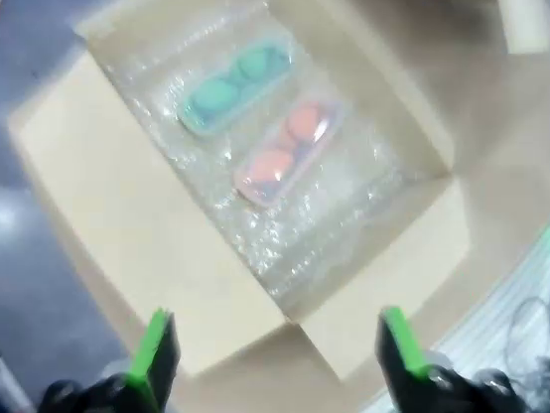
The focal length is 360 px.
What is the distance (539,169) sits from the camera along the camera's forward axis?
55.2cm

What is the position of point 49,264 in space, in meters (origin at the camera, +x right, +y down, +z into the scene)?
(-0.861, 0.217, 1.175)

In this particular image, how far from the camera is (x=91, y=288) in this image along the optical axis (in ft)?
1.247

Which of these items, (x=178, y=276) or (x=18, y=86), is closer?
(x=178, y=276)

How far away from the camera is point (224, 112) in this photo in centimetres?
43.3

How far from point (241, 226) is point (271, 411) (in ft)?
0.810

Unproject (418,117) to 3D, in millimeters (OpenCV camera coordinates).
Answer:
(177, -110, 413)

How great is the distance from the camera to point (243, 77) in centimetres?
43.5

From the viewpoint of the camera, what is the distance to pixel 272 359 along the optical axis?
16.77 inches

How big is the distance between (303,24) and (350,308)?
0.362m

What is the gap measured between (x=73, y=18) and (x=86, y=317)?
1.269 m

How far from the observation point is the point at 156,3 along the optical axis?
1.231ft

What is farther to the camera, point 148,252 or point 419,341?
point 419,341

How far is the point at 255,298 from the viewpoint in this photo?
0.335 m

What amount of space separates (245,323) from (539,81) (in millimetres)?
742

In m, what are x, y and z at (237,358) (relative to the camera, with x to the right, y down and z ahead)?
(-0.045, 0.189, 0.418)

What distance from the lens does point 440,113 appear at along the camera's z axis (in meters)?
0.501

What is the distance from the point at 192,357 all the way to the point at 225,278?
0.092 meters

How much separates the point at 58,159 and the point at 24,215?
3.586 ft

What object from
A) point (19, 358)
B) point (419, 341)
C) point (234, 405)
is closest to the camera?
point (234, 405)

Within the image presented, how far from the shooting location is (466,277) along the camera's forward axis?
0.491 m

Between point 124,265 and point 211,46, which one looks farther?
point 211,46

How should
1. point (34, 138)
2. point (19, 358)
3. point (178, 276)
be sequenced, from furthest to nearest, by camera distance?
1. point (19, 358)
2. point (34, 138)
3. point (178, 276)
